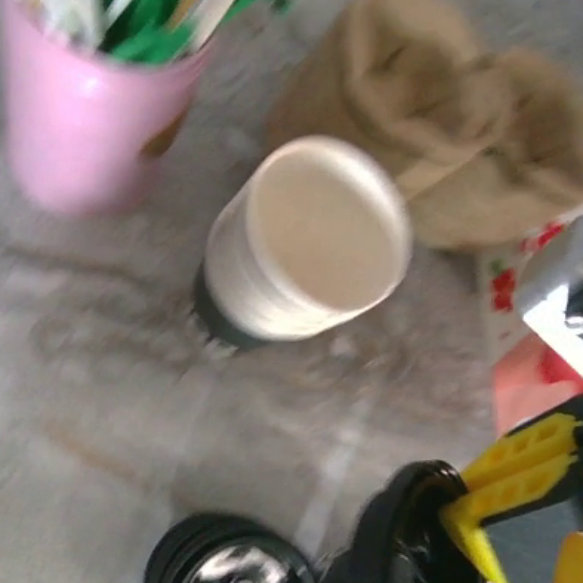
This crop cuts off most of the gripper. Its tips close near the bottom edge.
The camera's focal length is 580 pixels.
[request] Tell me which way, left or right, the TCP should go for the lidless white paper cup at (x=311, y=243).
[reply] right
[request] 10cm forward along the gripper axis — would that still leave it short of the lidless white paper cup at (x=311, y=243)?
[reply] yes
